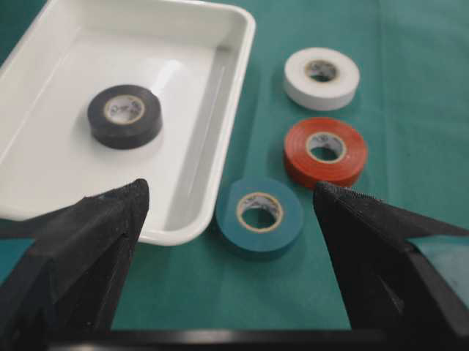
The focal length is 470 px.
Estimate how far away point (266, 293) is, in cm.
34.9
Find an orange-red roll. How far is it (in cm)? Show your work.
Position in the image: (318, 131)
Edges: (284, 154), (366, 149)
Span in the image = √((366 - 284)² + (154 - 149)²) = 82 px
Actual span ≈ 7.3 cm
Distance from the camera = focal length · actual span / span in the image = 470 · 7.3 / 82 = 41.8 cm
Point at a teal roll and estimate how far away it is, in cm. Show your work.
Position in the image: (266, 194)
Edges: (216, 218), (303, 218)
Span in the image = 303 - 216 = 87 px
Actual span ≈ 6.8 cm
Distance from the camera = focal length · actual span / span in the image = 470 · 6.8 / 87 = 36.7 cm
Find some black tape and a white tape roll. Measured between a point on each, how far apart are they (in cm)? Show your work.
Black tape: pixel (124, 113), depth ≈ 44.1 cm
White tape roll: pixel (321, 77), depth ≈ 48.6 cm
Difference across the image ≈ 20.0 cm
Depth difference = 48.6 - 44.1 = 4.5 cm
Straight-line distance = √(difference across the image² + depth difference²) = √(20.0² + 4.5²) = 20.5 cm
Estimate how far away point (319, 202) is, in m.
0.158
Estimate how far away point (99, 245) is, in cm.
11.5
